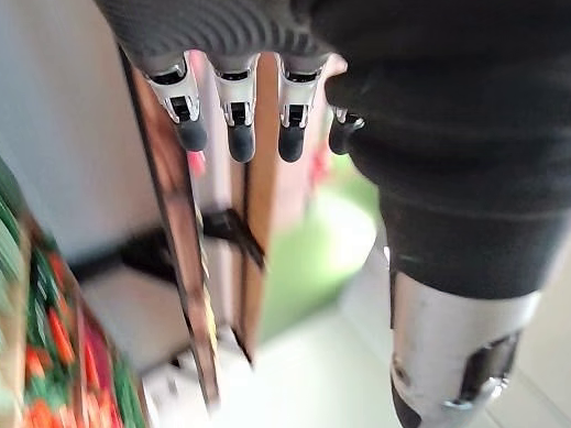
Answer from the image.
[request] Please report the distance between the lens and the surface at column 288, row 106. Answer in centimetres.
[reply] 17.0 cm
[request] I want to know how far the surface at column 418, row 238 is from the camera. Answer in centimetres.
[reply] 7.4 cm
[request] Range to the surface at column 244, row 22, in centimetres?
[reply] 8.4 cm
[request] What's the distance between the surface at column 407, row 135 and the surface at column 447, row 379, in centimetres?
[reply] 6.9 cm
